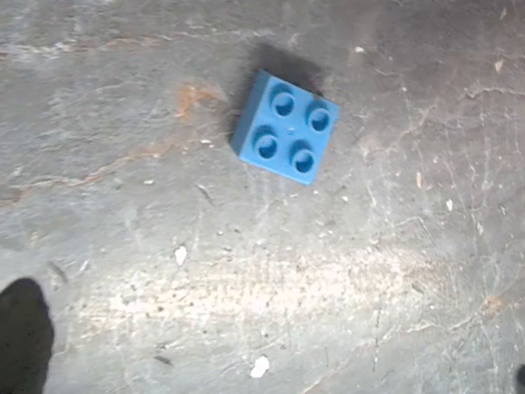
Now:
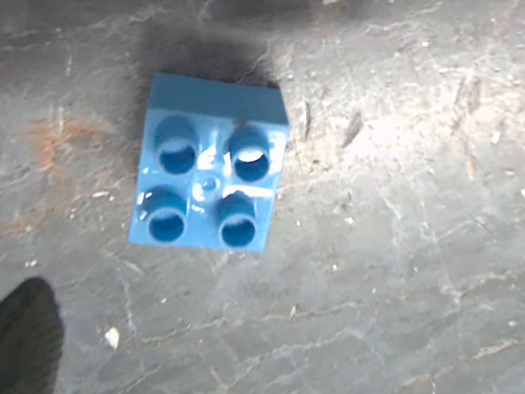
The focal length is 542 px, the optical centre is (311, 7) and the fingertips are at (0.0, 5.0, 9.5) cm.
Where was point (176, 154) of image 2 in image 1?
[282, 106]
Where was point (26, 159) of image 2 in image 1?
[170, 106]
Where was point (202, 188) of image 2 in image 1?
[289, 131]
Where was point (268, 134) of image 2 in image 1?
[329, 109]
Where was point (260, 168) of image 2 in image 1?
[322, 126]
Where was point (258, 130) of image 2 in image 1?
[324, 104]
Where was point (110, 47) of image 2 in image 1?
[238, 47]
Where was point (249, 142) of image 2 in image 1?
[319, 110]
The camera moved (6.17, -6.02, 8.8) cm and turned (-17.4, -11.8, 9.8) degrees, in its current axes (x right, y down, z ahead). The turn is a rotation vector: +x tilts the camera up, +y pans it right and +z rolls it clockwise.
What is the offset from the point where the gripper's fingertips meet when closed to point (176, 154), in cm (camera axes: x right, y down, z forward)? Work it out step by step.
Match in image 1: (282, 106)
Lens distortion: small
Corrected for the turn = (282, 106) rotated by (17.4, 11.8, -9.8) degrees = (398, -66)
Shift in x = 398 − 176 = 222 px
Pixels from centre = 398 − 311 = 87 px
Depth = (focal length × move right − pixels from centre × move ahead) / shift = (542 × 6.17 − 87 × 8.8) / 222 = (3344.14 − 765.6) / 222 = 2578.54 / 222 = 11.6 cm
Right of the camera ≈ -2.9 cm
Down from the camera ≈ 2.9 cm
Offset = (right, down, depth) − fingertips = (-2.9, 2.9, 11.6) − (0.0, 5.0, 9.5) = (-2.9, -2.1, 2.1) cm
Would closing now pinch that exact spot? no
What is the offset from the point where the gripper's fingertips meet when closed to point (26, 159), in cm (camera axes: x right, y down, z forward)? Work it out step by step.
Match in image 1: (170, 106)
Lens distortion: small
Corrected for the turn = (170, 106) rotated by (17.4, 11.8, -9.8) degrees = (290, -48)
Shift in x = 290 − 26 = 264 px
Pixels from centre = 290 − 311 = -21 px
Depth = (focal length × move right − pixels from centre × move ahead) / shift = (542 × 6.17 − (-21) × 8.8) / 264 = (3344.14 − (-184.8)) / 264 = 3528.94 / 264 = 13.4 cm
Right of the camera ≈ -7.1 cm
Down from the camera ≈ 3.5 cm
Offset = (right, down, depth) − fingertips = (-7.1, 3.5, 13.4) − (0.0, 5.0, 9.5) = (-7.1, -1.5, 3.9) cm
Would closing now pinch that exact spot? no
